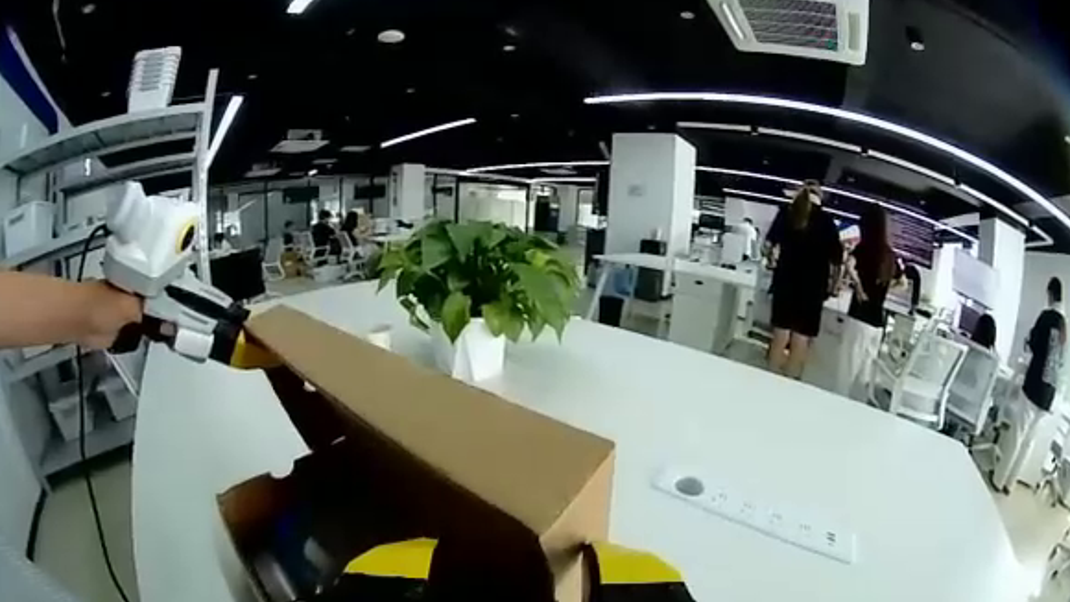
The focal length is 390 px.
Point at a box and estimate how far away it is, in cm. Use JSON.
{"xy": [419, 455], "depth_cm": 12.3}
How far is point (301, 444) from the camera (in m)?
0.51
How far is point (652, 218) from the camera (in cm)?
523.8
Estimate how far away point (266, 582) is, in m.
0.26
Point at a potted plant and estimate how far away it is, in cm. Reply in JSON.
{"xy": [478, 281], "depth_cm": 64.1}
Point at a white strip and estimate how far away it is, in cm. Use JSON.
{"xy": [465, 122], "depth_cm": 481.9}
